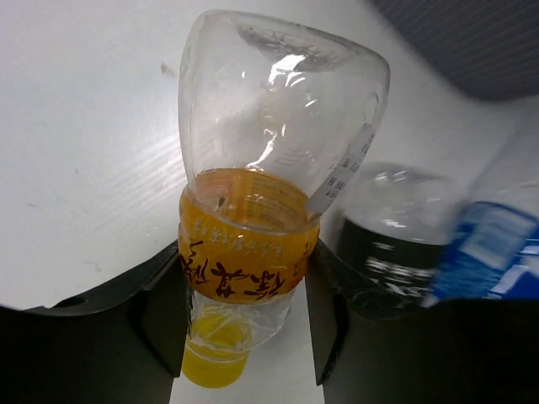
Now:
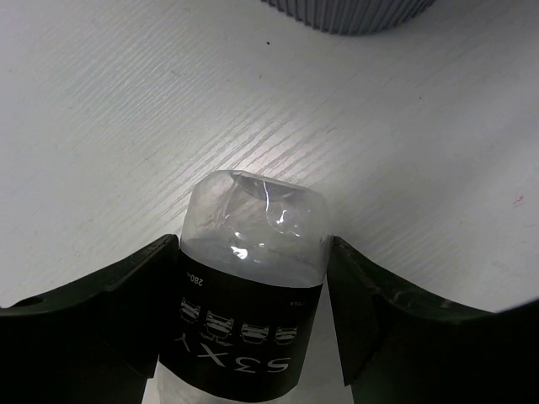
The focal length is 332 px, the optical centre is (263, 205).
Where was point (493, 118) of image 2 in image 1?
[534, 168]
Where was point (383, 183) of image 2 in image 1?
[465, 200]
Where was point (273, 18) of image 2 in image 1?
[416, 74]
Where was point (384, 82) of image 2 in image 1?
[477, 134]
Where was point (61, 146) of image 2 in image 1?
[245, 138]
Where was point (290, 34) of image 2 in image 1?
[425, 88]
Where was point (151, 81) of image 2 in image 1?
[324, 101]
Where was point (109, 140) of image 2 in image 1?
[285, 140]
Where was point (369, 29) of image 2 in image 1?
[479, 98]
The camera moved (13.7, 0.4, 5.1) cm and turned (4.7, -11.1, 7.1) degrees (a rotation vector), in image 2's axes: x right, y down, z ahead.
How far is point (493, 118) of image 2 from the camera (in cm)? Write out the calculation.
In image 1: (534, 168)
Lens distortion: small
With the camera's turn undone = (534, 168) rotated by (-4.7, 11.1, -7.1) degrees = (652, 146)
Parallax in x = 652 - 493 = 159 px
Pixels from centre = 652 - 263 = 389 px
Depth = (focal length × move right - pixels from centre × move ahead) / parallax = (332 × 13.7 - 389 × 5.1) / 159 = (4548.4 - 1983.9) / 159 = 2564.5 / 159 = 16.1 cm
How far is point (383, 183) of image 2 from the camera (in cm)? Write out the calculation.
In image 1: (465, 200)
Lens distortion: small
With the camera's turn undone = (465, 200) rotated by (-4.7, 11.1, -7.1) degrees = (565, 195)
Parallax in x = 565 - 383 = 182 px
Pixels from centre = 565 - 263 = 302 px
Depth = (focal length × move right - pixels from centre × move ahead) / parallax = (332 × 13.7 - 302 × 5.1) / 182 = (4548.4 - 1540.2) / 182 = 3008.2 / 182 = 16.5 cm
